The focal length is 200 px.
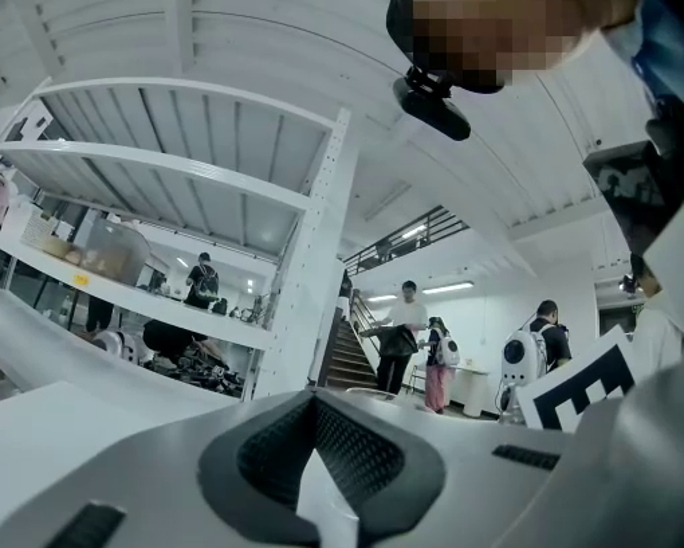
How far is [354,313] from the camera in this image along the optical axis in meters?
5.015

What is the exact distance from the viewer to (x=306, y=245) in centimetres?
55.7

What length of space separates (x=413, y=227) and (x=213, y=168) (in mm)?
4476

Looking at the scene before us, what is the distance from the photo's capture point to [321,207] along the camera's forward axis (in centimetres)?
60.9

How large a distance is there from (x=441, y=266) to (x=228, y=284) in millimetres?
5055

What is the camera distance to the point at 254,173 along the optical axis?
1.053m

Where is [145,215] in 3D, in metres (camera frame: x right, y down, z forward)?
(-1.072, -0.360, 0.807)

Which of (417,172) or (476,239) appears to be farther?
(476,239)

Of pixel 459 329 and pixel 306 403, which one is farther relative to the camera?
pixel 459 329

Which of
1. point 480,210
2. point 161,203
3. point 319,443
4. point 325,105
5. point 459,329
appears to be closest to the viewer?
point 319,443

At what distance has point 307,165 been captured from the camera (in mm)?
966

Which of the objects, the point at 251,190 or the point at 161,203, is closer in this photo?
the point at 251,190

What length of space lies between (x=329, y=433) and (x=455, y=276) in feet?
14.776

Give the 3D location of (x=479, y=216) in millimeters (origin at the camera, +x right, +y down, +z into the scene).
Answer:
(1577, -667, 2133)

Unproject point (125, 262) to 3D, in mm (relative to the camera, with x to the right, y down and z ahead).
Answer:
(-907, -74, 577)

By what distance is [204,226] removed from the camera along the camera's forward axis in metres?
0.852

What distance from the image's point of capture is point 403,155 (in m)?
1.706

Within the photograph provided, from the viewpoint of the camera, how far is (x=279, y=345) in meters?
0.466

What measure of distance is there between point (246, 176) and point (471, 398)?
3.966m

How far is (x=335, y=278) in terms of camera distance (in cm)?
332.8

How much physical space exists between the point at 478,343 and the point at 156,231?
26.871 feet

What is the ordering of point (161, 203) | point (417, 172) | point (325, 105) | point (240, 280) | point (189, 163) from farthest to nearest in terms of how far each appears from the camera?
point (240, 280)
point (417, 172)
point (325, 105)
point (161, 203)
point (189, 163)

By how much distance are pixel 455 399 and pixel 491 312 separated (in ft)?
5.527
